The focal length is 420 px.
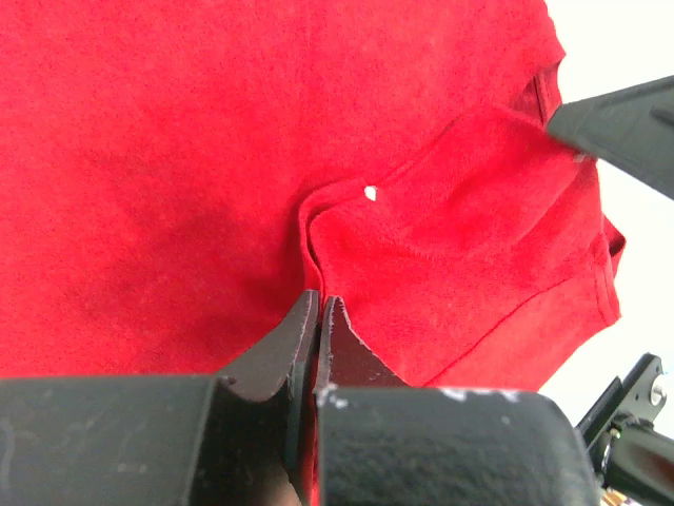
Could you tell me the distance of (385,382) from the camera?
0.258ft

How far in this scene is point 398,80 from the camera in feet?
0.669

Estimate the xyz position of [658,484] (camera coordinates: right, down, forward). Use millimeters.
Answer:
(248, 173, 314)

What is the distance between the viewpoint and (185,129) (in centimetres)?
15.7

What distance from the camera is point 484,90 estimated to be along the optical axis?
0.233 meters

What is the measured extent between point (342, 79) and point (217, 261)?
0.323 ft

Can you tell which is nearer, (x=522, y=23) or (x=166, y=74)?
(x=166, y=74)

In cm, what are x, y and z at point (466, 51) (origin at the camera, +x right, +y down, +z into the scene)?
(7.1, -11.2, 22.3)

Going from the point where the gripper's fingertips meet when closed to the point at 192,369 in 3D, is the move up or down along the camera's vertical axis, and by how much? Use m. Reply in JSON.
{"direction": "down", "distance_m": 0.028}

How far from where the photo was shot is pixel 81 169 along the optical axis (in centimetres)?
14.2

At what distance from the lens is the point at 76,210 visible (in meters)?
0.143

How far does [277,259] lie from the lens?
17.6cm

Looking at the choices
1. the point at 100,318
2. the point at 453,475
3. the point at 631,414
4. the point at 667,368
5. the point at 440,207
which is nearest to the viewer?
the point at 453,475

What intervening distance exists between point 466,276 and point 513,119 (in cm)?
8.8

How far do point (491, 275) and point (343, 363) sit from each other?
183 millimetres

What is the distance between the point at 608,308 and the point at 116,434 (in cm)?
35.2

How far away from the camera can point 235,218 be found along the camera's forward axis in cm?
17.1

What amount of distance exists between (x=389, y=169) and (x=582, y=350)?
0.243m

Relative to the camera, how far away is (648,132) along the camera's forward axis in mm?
156

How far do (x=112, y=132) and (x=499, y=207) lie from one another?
7.50 inches

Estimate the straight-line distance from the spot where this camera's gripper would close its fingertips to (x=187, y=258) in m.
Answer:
0.057

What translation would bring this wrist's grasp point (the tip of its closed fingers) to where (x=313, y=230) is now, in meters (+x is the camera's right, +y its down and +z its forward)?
(-0.004, -0.029, 0.027)

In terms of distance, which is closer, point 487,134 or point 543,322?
point 487,134

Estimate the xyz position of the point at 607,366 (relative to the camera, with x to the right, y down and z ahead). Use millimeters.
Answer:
(235, 94, 354)

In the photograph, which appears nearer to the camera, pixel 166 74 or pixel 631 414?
pixel 166 74

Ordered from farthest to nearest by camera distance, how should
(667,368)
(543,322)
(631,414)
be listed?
1. (667,368)
2. (631,414)
3. (543,322)

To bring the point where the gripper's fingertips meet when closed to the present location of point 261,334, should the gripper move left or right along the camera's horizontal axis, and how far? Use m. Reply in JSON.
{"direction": "left", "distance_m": 0.026}
